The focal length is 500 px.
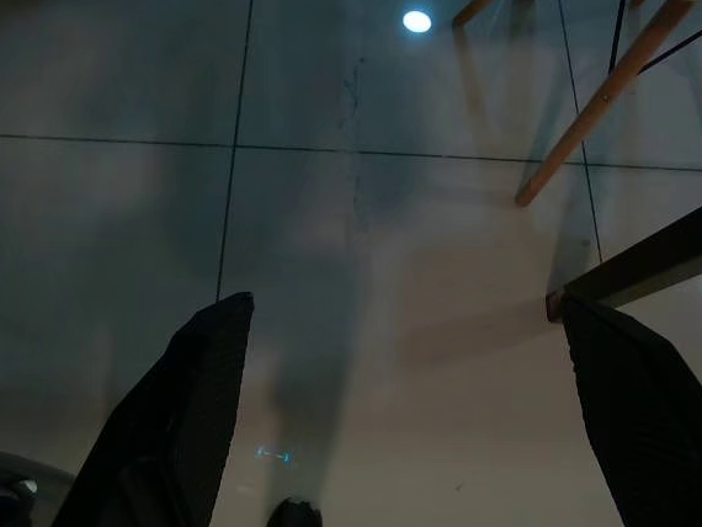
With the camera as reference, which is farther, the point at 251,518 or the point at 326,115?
the point at 326,115

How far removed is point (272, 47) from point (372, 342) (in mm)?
540

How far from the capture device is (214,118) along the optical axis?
0.820m

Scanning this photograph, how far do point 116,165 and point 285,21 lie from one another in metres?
0.387

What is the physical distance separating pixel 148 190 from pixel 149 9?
353 mm

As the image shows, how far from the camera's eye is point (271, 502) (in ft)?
2.111

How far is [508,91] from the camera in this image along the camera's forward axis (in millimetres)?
859

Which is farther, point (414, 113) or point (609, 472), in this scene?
point (414, 113)

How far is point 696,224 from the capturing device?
0.455 m

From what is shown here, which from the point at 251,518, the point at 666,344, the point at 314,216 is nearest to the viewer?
the point at 666,344

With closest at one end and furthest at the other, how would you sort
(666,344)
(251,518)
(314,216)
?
(666,344) < (251,518) < (314,216)

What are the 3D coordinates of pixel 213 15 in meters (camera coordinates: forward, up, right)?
(0.878, 0.444, -0.246)

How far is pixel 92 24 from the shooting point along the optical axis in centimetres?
86.7

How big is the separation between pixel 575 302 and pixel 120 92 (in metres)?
0.900

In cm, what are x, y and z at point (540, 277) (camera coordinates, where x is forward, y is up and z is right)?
(76.0, -2.1, 28.8)

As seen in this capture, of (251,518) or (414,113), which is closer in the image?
(251,518)

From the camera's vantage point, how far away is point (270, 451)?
2.166ft

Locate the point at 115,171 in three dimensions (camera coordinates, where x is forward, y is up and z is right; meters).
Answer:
(0.800, 0.148, -0.380)

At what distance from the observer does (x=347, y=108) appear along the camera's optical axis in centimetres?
83.3

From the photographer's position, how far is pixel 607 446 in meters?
0.091

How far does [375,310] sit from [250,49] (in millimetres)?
507

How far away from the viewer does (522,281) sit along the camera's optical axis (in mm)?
756

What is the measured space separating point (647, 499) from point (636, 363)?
0.82 inches
